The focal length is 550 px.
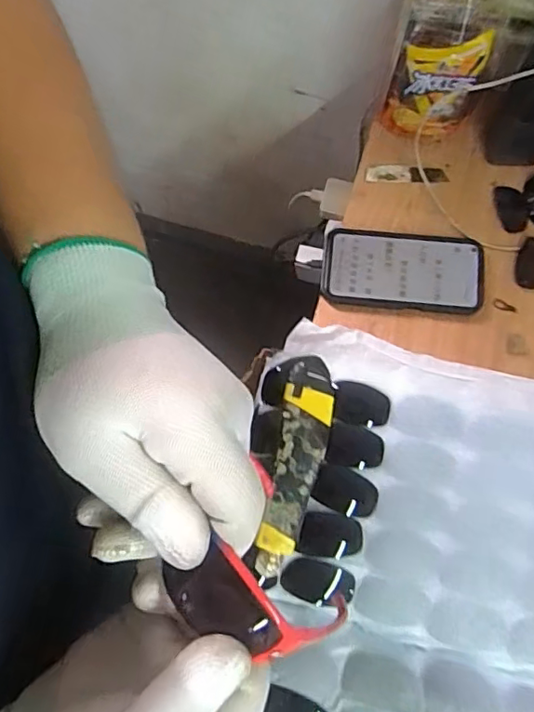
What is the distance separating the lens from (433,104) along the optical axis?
0.549 meters

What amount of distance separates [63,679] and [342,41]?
67.5 centimetres

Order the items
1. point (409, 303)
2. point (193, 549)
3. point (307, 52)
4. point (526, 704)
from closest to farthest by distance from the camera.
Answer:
1. point (193, 549)
2. point (526, 704)
3. point (409, 303)
4. point (307, 52)

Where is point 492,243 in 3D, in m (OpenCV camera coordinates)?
(0.243, -0.122, 0.591)

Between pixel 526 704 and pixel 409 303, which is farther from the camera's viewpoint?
pixel 409 303

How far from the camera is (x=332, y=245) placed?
0.582 metres

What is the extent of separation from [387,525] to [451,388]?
11.9 centimetres

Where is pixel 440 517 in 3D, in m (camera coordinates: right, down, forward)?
(0.136, 0.126, 0.429)

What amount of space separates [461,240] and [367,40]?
10.38 inches

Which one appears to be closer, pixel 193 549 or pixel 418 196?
pixel 193 549

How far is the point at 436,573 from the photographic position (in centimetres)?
41.9

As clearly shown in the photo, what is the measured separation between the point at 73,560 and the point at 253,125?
752mm

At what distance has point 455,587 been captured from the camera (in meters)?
0.415

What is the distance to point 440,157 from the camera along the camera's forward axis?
612 millimetres

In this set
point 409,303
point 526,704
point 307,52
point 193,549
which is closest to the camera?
point 193,549

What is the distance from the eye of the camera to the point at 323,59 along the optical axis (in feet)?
2.254

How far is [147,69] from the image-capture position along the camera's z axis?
2.653 ft

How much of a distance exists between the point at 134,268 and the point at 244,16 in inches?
21.52

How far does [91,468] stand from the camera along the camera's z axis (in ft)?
0.668

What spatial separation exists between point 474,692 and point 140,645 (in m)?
0.270

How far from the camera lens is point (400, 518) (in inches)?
16.83

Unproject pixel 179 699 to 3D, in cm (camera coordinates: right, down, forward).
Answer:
(-3.2, 12.5, 19.9)
